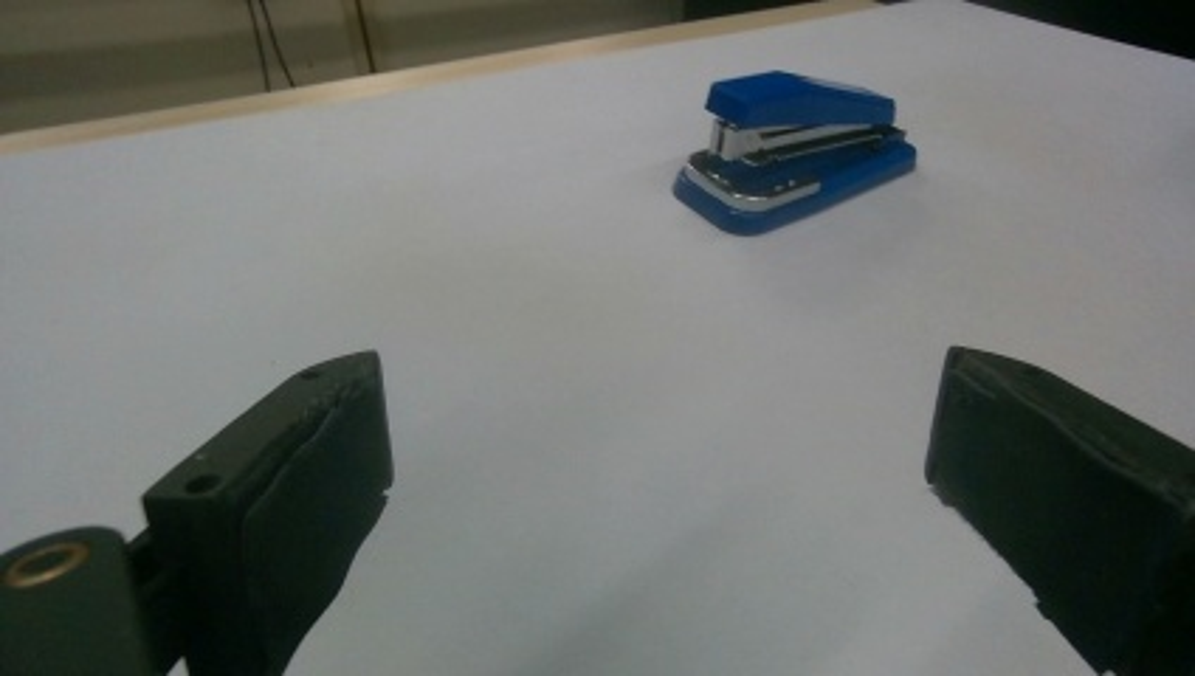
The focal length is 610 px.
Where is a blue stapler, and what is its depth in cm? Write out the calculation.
Pixel: (807, 142)
Opposite edges: (675, 185), (882, 98)
Span in the image = sqrt((882 - 675)^2 + (185 - 98)^2) = 225 px
True span ≈ 11.3 cm
Distance = focal length * true span / span in the image = 610 * 11.3 / 225 = 30.6 cm
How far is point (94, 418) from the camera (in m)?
0.194
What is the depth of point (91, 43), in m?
1.075
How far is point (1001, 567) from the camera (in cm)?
16.3
